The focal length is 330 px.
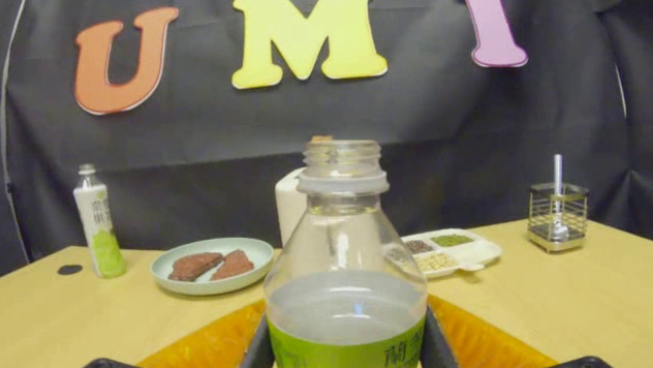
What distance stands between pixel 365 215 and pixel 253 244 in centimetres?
47.8

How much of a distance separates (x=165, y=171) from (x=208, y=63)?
273 mm

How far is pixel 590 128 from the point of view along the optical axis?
2.086 feet

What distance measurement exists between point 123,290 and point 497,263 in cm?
54.4

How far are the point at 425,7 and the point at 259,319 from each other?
0.765 metres

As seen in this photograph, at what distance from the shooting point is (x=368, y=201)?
4.46 inches

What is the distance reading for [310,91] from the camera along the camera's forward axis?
63.9 centimetres

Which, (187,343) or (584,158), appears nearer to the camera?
(187,343)

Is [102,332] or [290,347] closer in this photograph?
[290,347]

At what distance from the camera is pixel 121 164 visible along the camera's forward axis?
637 mm

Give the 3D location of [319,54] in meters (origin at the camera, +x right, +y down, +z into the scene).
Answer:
(-0.017, -0.304, 0.636)

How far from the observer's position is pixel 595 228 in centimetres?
44.5

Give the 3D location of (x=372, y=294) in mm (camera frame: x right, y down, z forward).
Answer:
(14, 41, 101)

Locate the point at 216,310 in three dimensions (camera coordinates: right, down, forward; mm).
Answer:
(-136, 176, 362)

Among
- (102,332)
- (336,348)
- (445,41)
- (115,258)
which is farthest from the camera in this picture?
(445,41)

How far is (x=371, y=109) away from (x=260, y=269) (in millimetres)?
408

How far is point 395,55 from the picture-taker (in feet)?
2.084

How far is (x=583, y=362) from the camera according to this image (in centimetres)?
5.9

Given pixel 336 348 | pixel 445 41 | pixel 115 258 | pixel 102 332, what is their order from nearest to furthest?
pixel 336 348 → pixel 102 332 → pixel 115 258 → pixel 445 41

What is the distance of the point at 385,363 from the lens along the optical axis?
0.094 metres

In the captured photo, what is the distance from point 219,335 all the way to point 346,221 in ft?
0.228

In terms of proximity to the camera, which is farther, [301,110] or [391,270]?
[301,110]

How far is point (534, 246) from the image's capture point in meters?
0.439
